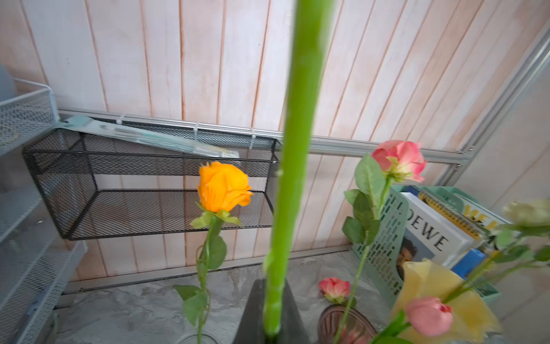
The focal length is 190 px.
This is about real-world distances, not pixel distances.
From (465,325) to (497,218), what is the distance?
0.421 m

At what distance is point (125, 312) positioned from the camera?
424mm

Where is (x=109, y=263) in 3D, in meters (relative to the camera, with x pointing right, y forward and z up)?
(-0.393, 0.471, -0.201)

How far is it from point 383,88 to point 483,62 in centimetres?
31.1

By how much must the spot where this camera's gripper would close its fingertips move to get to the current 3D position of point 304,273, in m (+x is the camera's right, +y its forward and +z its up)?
(0.106, 0.495, -0.231)

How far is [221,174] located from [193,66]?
22.9cm

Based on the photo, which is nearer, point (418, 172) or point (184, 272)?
point (418, 172)

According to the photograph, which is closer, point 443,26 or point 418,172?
point 418,172

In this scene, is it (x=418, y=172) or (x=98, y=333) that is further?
(x=98, y=333)

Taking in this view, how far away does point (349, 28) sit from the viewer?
0.389 m

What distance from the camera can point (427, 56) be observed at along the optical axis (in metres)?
0.466

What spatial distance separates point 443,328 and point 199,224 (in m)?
0.292

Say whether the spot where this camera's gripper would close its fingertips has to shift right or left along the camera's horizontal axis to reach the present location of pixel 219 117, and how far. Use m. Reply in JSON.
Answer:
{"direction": "left", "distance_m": 0.104}

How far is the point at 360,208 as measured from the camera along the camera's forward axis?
321 mm

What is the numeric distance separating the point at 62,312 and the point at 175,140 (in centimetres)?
44.0

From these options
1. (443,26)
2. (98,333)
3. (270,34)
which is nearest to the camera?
(270,34)

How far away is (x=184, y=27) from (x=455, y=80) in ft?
2.215

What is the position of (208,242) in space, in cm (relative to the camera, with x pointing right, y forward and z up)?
(-7.2, 22.4, -7.3)

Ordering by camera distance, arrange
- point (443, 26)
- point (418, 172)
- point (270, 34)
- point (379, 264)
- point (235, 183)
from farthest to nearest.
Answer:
point (379, 264)
point (443, 26)
point (270, 34)
point (418, 172)
point (235, 183)

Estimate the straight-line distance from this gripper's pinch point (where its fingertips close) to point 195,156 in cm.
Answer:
25.5

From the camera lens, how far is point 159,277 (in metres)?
0.503

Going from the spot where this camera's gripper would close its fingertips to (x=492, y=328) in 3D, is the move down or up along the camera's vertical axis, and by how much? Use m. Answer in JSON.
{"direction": "down", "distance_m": 0.191}

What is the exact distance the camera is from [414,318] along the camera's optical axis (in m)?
0.226

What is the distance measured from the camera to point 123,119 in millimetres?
322

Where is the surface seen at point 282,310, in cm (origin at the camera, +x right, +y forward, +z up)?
(0.4, 6.9, -4.5)

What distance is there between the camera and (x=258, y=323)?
0.214 feet

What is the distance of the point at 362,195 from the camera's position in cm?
31.9
